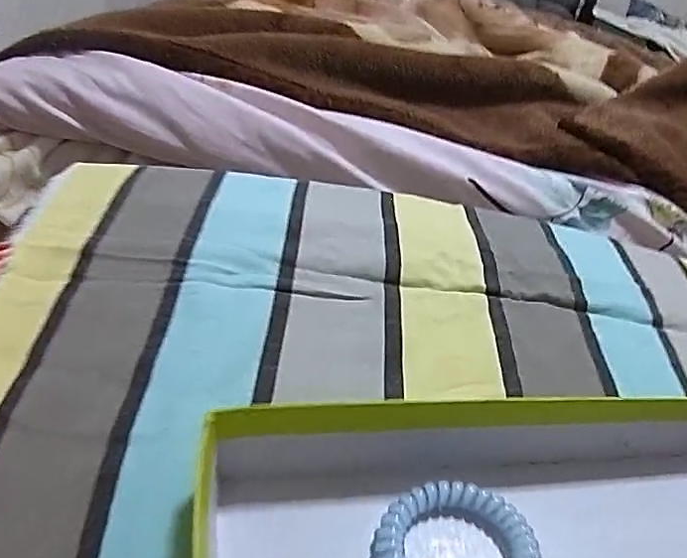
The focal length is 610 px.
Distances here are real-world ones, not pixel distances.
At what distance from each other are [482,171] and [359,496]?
15.11 inches

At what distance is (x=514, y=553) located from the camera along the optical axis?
17.7cm

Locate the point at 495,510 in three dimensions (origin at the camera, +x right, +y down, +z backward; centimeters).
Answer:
(5.1, 7.7, -19.0)

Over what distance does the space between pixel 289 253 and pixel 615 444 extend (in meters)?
0.18

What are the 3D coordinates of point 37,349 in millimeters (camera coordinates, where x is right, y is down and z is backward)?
(-131, 23, -237)

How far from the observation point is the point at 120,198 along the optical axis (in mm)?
336

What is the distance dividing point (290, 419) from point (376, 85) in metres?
0.55

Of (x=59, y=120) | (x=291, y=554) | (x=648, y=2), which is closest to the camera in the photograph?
(x=291, y=554)

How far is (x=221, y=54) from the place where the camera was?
611 mm

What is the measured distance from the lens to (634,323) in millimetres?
311

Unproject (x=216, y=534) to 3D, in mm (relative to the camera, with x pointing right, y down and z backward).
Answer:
(-41, 78, -178)

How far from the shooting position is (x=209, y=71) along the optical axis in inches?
23.41

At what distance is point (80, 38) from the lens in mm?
582

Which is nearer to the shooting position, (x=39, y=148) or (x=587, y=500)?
(x=587, y=500)

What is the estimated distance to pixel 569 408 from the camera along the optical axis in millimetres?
206

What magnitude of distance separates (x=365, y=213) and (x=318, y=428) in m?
0.18

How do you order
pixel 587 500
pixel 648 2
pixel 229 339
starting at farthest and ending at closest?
pixel 648 2 → pixel 229 339 → pixel 587 500

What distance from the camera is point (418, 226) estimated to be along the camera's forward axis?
0.34 m

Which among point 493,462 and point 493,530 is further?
point 493,462

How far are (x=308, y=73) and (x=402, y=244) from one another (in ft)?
1.29

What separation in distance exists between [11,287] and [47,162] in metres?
0.32

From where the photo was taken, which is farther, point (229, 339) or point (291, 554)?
point (229, 339)

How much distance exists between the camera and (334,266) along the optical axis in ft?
1.00
